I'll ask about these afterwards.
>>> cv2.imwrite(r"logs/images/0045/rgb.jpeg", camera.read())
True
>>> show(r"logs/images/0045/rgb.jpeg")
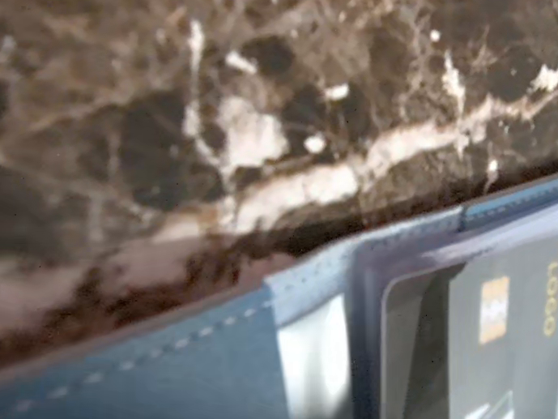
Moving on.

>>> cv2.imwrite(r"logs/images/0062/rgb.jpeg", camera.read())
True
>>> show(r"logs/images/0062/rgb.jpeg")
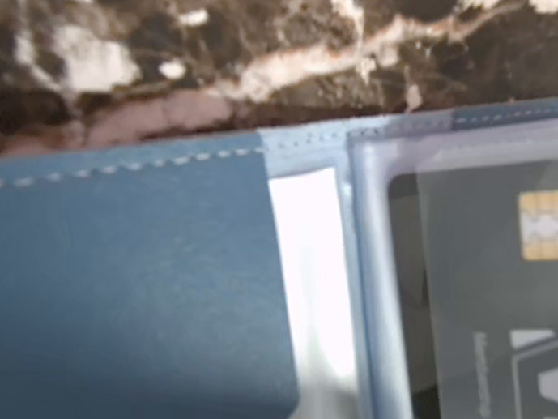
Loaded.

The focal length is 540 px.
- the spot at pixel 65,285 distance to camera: 7.7 cm
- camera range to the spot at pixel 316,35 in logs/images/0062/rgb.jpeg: 9.9 cm
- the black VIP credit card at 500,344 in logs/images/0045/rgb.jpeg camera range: 9.9 cm
